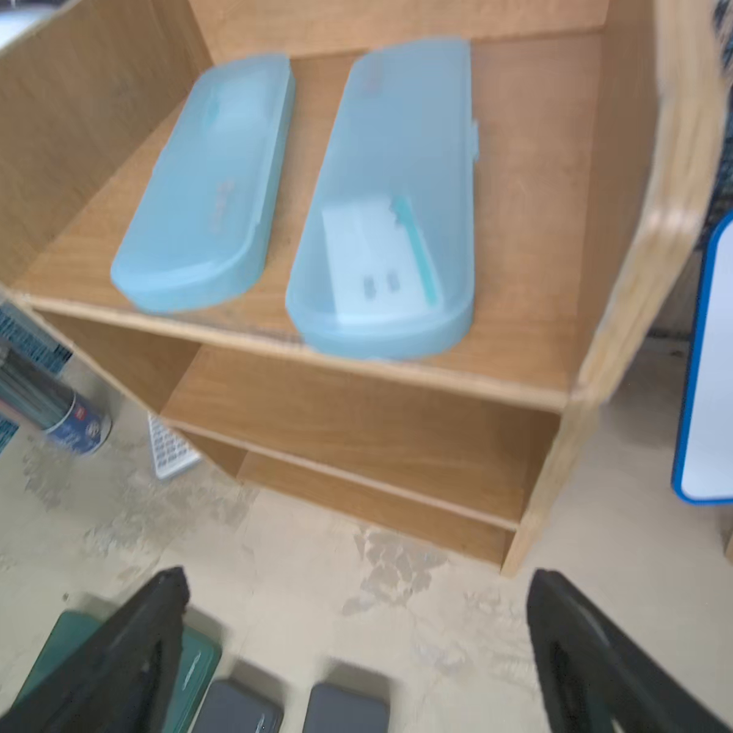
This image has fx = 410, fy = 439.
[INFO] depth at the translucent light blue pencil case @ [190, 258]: 18.9 centimeters
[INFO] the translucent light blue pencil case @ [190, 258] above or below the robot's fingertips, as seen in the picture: above
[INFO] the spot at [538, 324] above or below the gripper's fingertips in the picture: above
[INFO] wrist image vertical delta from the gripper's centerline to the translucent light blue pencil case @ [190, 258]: 4.4 centimeters up
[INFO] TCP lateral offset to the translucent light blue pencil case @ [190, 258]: 7.8 centimeters left
